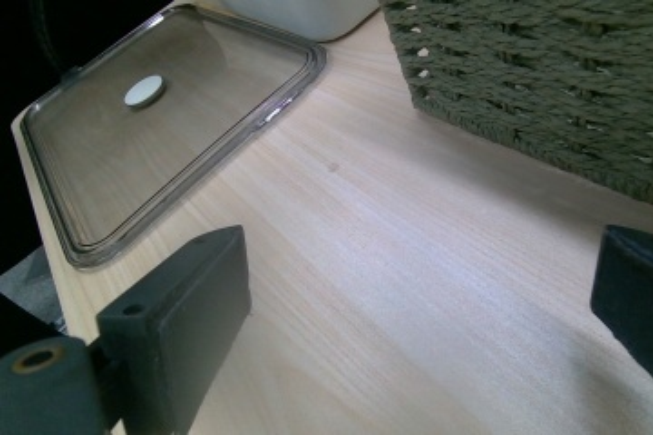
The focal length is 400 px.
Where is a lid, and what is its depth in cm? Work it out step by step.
Location: (131, 129)
Opposite edges: (47, 203), (255, 22)
Size in the image = √((255 − 47)² + (203 − 22)²) = 276 px
Physical size ≈ 20.6 cm
Distance = focal length × physical size / size in the image = 400 × 20.6 / 276 = 29.9 cm
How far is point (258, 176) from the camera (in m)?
0.218
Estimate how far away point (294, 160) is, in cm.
21.5
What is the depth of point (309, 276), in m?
0.168
